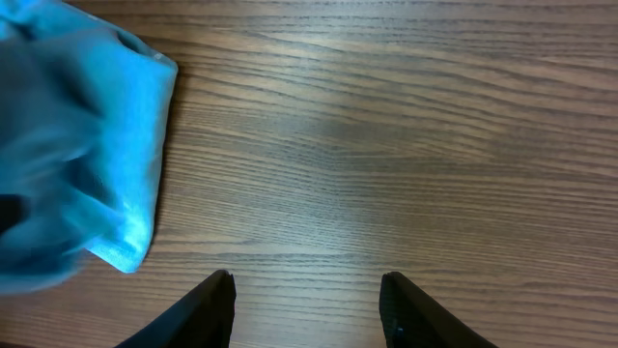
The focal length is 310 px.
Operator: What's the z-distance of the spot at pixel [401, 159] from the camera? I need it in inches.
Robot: 9.0in
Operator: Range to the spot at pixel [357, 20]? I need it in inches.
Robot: 7.9in
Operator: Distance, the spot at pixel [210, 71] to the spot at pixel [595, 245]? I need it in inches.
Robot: 12.3in
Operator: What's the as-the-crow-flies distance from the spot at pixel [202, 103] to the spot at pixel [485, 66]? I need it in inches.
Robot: 7.7in
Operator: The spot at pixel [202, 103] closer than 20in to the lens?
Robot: yes
